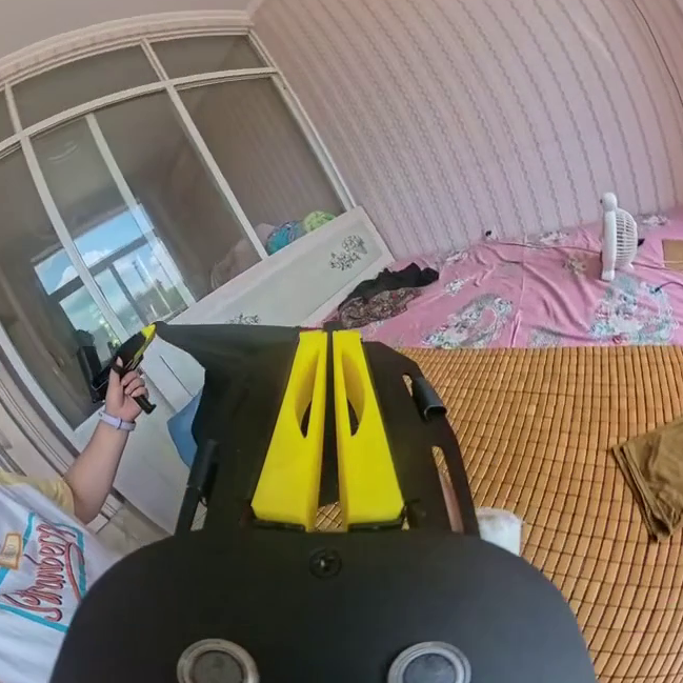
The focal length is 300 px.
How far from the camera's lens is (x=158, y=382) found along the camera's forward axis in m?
1.25

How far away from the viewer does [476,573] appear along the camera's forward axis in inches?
1.67

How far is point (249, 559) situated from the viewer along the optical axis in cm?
4.5

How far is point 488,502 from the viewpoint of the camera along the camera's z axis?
0.55 meters

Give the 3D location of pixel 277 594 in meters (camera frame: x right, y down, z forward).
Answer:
(-0.011, 0.044, 0.040)

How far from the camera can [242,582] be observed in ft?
0.13

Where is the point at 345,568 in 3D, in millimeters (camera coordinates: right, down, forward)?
(1, 41, 44)

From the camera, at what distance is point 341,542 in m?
0.05

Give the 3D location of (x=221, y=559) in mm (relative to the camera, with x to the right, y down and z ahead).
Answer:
(-22, 41, 44)

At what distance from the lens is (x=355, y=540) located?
4.9 centimetres

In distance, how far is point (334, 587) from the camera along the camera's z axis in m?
0.04

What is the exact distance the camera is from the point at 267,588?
0.04 metres
